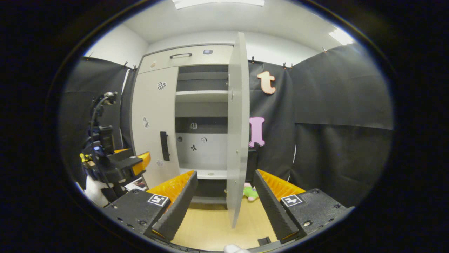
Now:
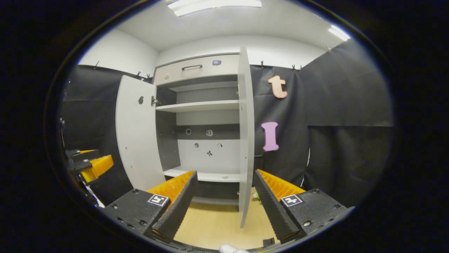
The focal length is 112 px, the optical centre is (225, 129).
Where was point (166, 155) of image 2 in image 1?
hidden
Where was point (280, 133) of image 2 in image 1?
[267, 129]
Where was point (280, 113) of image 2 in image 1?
[267, 109]
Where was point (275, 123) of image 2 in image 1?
[262, 119]
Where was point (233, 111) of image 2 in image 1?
[219, 104]
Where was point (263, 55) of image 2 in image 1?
[255, 51]
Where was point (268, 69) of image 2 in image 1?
[258, 64]
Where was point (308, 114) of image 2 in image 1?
[296, 111]
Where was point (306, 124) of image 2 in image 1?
[293, 121]
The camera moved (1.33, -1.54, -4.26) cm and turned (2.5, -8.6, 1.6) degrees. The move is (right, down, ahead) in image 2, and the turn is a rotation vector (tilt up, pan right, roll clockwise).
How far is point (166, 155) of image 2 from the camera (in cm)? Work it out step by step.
In image 1: hidden, so can't triangulate
Depth by eye ≈ 67.4 cm
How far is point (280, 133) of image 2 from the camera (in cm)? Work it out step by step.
In image 1: (267, 129)
Lens distortion: too large to triangulate
Depth by eye ≈ 102.6 cm
